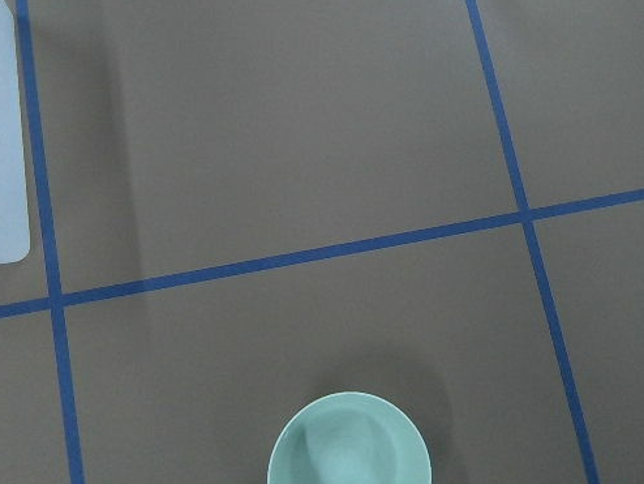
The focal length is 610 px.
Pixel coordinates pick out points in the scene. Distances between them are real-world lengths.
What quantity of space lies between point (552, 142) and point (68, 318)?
1.441ft

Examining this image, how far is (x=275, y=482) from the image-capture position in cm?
45.0

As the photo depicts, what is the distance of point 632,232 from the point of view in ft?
1.751

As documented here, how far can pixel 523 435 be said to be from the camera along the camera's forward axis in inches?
19.61

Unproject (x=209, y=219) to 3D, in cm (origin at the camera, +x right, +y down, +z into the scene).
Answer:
(-9.4, -1.9, 50.9)

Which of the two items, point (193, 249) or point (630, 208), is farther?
point (630, 208)

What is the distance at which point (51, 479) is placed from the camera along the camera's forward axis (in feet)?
1.532

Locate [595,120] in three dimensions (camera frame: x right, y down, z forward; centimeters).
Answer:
(25.2, -11.2, 54.9)

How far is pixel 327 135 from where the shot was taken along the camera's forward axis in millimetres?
528

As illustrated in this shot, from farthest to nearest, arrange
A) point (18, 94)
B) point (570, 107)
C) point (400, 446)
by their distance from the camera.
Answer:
point (570, 107), point (18, 94), point (400, 446)

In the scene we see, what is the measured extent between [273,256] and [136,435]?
17.4 cm

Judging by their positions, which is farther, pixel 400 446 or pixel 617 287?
pixel 617 287

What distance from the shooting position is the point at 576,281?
52.3cm

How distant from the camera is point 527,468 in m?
0.494

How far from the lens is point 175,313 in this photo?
494 millimetres

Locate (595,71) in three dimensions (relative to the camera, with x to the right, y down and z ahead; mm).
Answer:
(256, -160, 557)

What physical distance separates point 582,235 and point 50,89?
1.561 feet

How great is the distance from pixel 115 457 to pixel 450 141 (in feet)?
1.240

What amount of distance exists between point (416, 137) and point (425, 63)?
0.072 m

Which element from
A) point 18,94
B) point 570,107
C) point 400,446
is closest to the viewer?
point 400,446

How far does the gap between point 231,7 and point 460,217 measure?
27.6 cm

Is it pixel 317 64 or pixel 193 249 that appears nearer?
pixel 193 249

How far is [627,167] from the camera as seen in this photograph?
0.544 m
